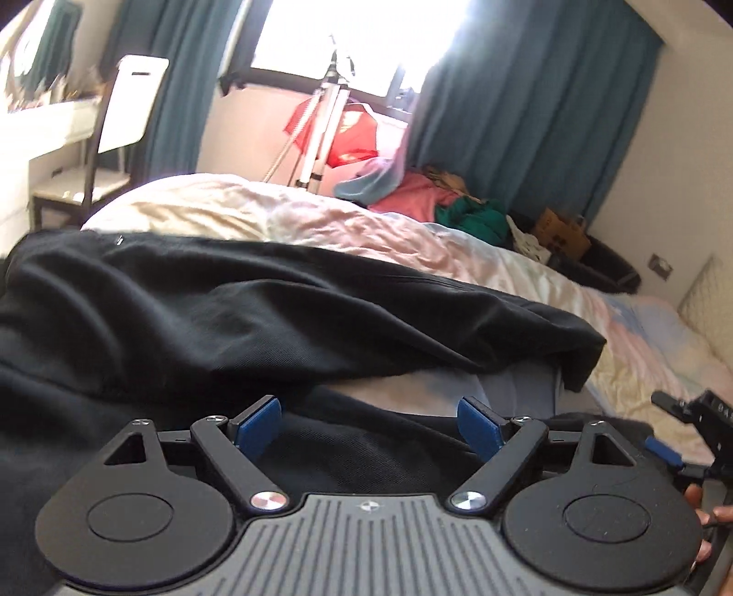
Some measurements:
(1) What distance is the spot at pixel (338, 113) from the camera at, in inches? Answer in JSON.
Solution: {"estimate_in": 48.0}
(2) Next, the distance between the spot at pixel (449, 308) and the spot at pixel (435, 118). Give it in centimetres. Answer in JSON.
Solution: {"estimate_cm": 138.4}
